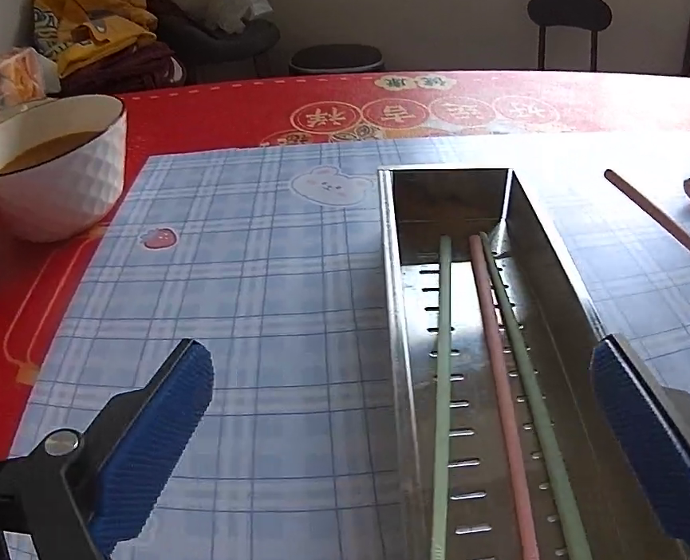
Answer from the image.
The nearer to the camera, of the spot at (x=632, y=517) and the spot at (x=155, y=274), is the spot at (x=632, y=517).
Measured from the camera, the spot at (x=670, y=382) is 21.1 centimetres away.
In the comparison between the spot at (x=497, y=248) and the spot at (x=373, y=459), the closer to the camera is the spot at (x=373, y=459).
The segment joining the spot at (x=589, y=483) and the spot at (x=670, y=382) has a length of 7.8 centimetres.
